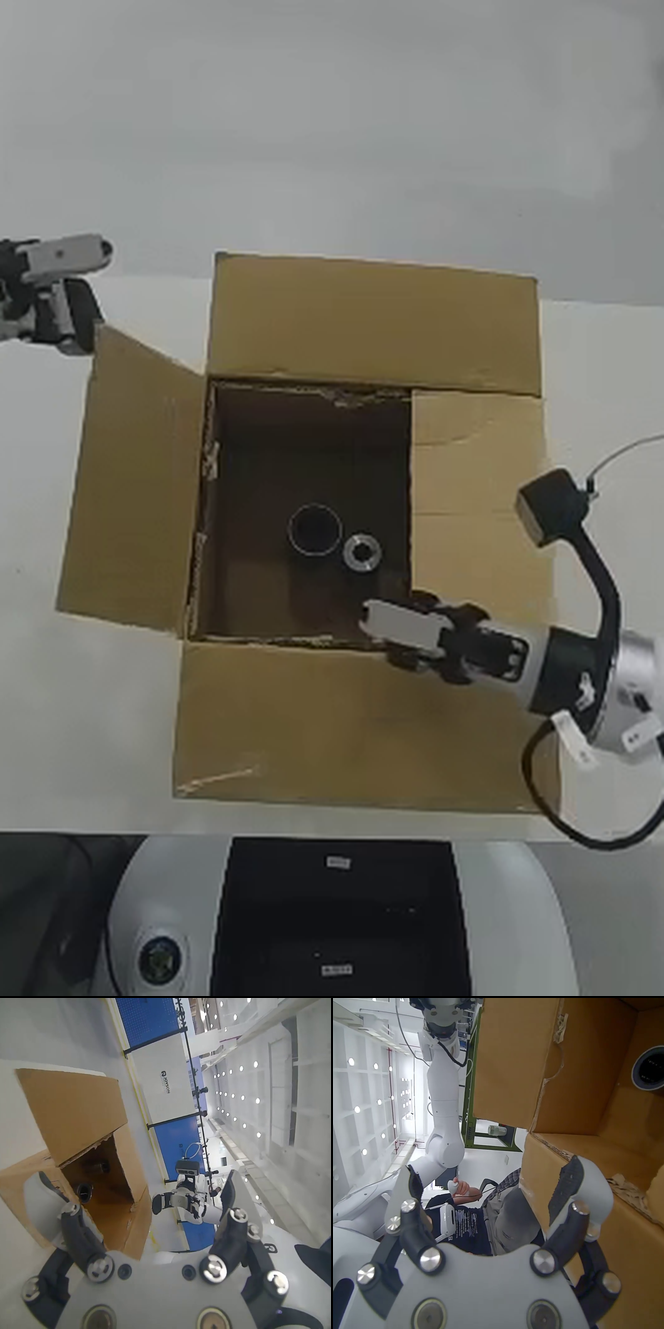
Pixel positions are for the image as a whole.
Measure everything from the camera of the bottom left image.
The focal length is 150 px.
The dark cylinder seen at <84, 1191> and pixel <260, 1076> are 670 centimeters apart.
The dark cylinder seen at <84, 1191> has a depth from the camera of 36 centimeters.
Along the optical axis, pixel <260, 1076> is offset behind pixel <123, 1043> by 261 centimeters.
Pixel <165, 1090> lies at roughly 284 centimeters from the camera.
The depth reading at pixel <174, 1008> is 225 centimeters.
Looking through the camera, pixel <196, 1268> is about 6 centimeters away.
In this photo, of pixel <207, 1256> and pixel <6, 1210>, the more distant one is pixel <6, 1210>.
